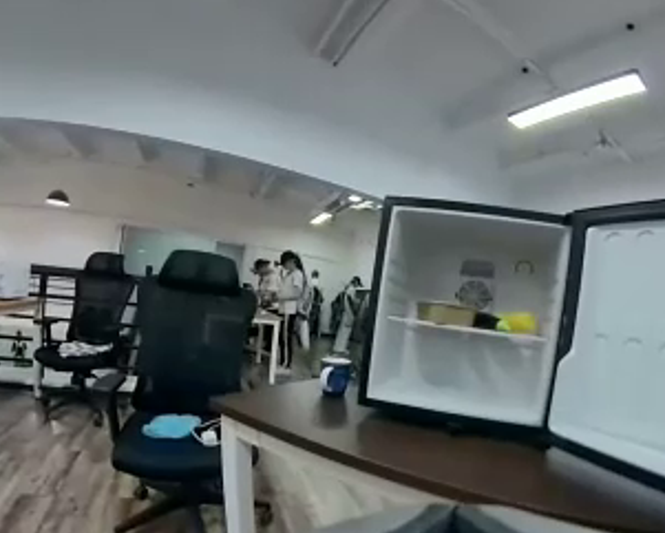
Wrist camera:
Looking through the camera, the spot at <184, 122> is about 3.29 metres away.
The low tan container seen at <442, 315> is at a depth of 0.70 metres.
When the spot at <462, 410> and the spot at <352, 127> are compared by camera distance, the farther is the spot at <352, 127>.
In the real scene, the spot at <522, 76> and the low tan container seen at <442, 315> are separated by 3.44 metres, point to point.
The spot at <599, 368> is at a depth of 0.42 metres.
